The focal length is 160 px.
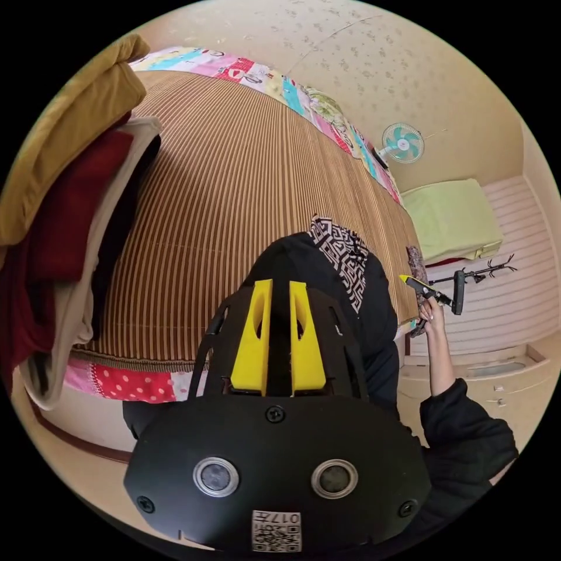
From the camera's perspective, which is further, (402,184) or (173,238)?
(402,184)

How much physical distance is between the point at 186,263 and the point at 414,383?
1975 mm

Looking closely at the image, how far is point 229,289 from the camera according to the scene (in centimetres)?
20.8

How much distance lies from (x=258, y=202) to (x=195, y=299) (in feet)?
0.61

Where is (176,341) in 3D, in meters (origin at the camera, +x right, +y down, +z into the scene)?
(-0.120, 0.064, 0.160)

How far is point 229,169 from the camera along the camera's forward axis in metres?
0.24

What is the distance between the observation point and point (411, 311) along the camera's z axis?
2.125ft

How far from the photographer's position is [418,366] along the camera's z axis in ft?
5.46

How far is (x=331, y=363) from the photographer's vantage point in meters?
0.07

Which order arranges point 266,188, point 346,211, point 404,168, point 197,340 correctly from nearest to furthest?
point 197,340
point 266,188
point 346,211
point 404,168

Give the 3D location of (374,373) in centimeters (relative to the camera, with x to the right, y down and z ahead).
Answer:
(32.3, 30.6, 47.2)

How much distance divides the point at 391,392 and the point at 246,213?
69.3 centimetres

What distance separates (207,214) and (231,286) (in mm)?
108

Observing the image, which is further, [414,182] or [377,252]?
[414,182]

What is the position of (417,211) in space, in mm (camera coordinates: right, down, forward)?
(1677, -903, 1496)

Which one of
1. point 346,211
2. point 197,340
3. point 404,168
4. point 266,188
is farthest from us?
point 404,168

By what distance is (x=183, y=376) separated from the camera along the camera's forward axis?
157mm

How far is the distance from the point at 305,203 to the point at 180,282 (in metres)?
0.29

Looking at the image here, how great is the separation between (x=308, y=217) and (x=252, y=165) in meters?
0.16

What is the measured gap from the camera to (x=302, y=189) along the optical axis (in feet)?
1.11

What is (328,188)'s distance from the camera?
41.9 centimetres

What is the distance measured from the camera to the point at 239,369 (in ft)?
0.21

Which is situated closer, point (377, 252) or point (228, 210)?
point (228, 210)
